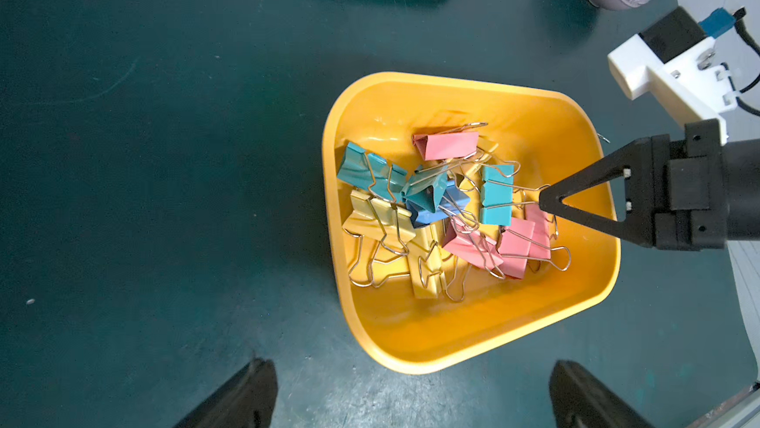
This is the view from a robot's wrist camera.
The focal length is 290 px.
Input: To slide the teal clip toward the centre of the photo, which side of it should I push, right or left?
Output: Right.
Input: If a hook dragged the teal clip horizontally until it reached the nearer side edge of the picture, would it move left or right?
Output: Right.
